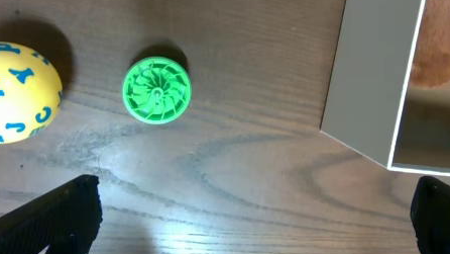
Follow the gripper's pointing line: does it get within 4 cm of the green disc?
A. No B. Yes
A.
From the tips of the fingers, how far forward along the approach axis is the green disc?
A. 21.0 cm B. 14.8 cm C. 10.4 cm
B.
